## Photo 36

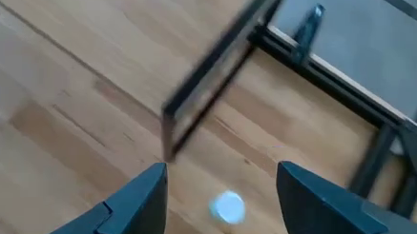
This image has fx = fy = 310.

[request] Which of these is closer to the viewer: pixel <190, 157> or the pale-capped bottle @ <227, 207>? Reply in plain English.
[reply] The pale-capped bottle @ <227, 207>, it seems.
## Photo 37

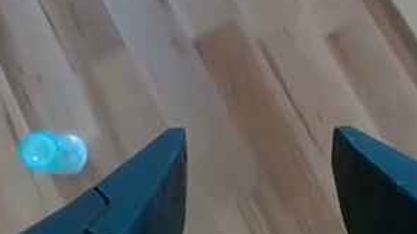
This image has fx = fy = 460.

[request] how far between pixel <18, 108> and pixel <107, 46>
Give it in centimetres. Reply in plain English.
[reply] The distance is about 7.7 cm.
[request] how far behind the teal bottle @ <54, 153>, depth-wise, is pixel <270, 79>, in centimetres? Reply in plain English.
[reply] Just about 7.1 cm.
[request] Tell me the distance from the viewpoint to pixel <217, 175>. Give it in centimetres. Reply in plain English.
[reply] It's 34.0 cm away.
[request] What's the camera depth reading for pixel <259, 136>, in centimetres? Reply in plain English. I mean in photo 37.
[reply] Close to 34.4 cm.
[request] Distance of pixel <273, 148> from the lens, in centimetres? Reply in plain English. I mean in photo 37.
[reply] 34.3 cm, roughly.
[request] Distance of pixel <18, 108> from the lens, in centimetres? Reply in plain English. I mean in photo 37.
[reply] Roughly 34.1 cm from the viewpoint.
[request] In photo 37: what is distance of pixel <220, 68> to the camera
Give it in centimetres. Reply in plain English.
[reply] 34.8 cm from the camera.
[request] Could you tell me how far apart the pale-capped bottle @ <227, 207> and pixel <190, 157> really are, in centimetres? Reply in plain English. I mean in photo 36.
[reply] About 9.2 cm.
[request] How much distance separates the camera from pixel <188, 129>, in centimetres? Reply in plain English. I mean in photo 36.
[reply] Roughly 38.4 cm from the viewpoint.
